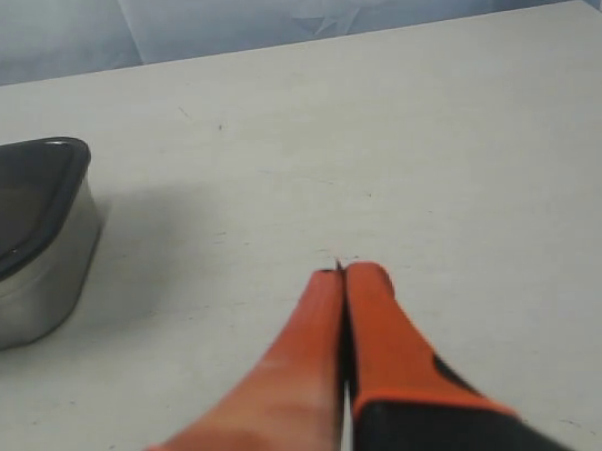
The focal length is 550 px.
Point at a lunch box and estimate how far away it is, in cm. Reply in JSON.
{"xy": [34, 272], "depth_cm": 30.8}
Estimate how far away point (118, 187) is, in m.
0.463
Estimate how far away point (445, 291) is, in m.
0.336
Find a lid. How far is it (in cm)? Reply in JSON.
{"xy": [28, 197], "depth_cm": 33.9}
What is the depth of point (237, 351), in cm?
31.6
